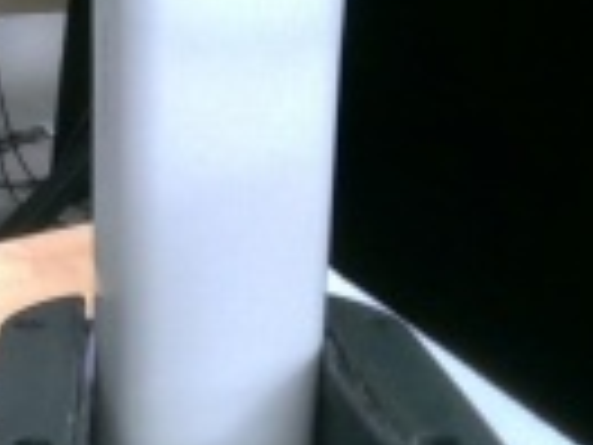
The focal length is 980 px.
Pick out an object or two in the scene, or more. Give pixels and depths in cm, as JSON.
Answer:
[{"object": "cream cup", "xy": [213, 352], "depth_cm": 8.9}, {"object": "tall white bottle", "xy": [213, 285], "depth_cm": 8.8}]

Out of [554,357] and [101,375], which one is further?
[554,357]

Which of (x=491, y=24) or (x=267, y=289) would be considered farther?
(x=491, y=24)

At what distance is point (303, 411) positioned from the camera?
93mm

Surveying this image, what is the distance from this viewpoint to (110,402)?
92 mm

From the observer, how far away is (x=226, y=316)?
89mm

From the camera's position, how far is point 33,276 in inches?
17.06

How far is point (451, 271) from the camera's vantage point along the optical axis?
3.681 feet

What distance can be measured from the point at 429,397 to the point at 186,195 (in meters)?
0.03

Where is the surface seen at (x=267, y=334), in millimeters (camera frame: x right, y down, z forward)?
(-3, 10, 90)

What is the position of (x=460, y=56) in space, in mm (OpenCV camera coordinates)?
(161, -168, 1079)

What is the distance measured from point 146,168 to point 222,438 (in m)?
0.03

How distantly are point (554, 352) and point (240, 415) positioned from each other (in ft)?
3.30

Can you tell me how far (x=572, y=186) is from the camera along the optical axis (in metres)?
1.02

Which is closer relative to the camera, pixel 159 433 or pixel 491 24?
pixel 159 433

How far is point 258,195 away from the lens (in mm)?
88

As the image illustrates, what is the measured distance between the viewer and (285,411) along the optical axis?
92 millimetres
